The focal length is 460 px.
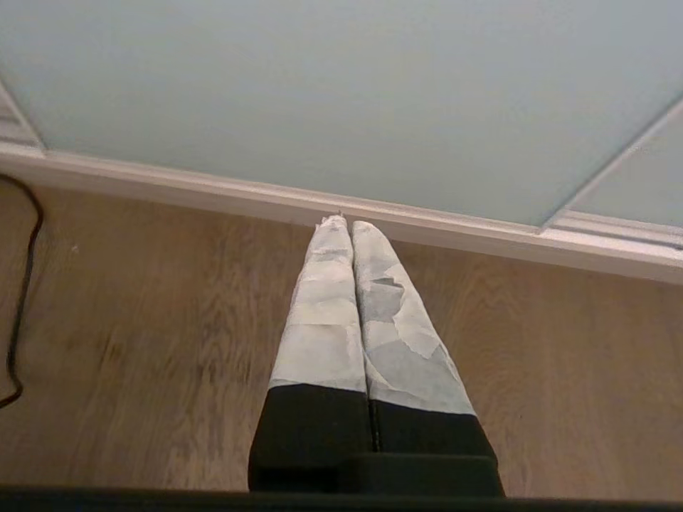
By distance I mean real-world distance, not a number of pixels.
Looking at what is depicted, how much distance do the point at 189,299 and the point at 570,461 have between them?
64.2cm

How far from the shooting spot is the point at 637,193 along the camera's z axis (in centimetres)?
70.6

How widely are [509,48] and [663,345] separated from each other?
0.642m

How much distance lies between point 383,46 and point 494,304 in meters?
0.489

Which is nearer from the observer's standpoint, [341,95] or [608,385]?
[341,95]

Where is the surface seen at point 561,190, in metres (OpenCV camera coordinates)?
(0.324, -0.097, 0.705)

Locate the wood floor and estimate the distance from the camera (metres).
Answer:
(167,341), 0.687 metres

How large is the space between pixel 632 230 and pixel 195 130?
0.724 metres

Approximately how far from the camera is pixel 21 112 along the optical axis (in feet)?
2.083

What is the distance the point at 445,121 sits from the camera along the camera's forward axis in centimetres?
59.6

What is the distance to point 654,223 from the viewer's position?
0.769m

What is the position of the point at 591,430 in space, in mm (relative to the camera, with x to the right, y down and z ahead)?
(393, 276, 751)

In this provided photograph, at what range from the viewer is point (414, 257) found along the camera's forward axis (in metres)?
0.818

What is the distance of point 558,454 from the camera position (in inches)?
28.55

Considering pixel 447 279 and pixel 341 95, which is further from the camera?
pixel 447 279

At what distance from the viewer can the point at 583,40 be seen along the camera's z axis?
483mm

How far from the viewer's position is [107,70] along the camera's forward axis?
1.822 ft

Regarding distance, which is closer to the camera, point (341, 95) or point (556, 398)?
point (341, 95)
